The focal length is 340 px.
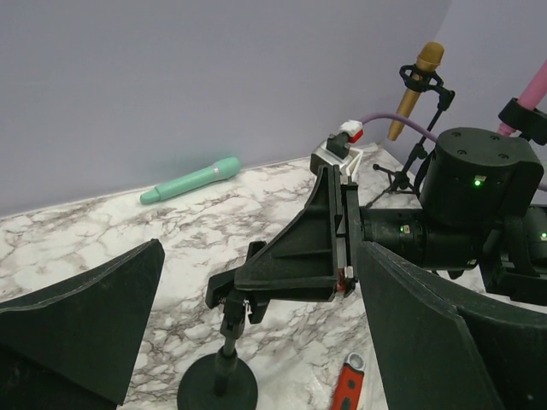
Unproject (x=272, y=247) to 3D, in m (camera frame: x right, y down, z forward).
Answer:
(-0.003, 0.031, 0.268)

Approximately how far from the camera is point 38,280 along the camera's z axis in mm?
528

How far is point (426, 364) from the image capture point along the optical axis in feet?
0.272

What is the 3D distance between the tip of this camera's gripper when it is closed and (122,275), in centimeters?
5.9

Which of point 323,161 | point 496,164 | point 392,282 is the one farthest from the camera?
point 323,161

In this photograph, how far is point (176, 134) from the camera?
2.215 feet

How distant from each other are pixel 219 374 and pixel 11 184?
0.493 meters

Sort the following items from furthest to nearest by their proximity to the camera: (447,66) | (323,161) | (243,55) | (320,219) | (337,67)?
(447,66)
(337,67)
(243,55)
(323,161)
(320,219)

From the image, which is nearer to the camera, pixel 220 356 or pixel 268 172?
pixel 220 356

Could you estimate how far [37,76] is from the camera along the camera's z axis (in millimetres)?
488

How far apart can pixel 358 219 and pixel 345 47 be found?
601 mm

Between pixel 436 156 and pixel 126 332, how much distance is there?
0.232 m

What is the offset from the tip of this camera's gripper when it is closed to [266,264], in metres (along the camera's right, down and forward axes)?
(-0.001, 0.025, 0.114)

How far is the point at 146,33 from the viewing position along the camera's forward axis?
0.522m

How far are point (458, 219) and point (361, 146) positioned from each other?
0.801m

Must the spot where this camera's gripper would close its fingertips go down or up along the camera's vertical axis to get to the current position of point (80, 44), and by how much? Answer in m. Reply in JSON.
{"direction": "up", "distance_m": 0.261}

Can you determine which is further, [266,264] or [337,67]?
[337,67]

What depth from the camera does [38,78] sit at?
1.606ft

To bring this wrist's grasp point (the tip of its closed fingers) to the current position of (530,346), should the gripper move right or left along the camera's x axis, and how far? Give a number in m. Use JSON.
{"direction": "right", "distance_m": 0.045}

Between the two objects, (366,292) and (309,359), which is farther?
(309,359)

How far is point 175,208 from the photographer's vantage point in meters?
0.693

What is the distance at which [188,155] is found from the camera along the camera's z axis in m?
0.725

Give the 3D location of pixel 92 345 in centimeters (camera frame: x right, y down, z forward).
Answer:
(-5.1, 3.8, 9.2)

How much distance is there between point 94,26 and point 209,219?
37.8 cm

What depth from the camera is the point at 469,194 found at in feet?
0.784

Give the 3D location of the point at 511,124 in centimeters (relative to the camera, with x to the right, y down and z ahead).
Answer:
(44.7, -16.1, 62.7)

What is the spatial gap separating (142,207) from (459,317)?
0.682 metres
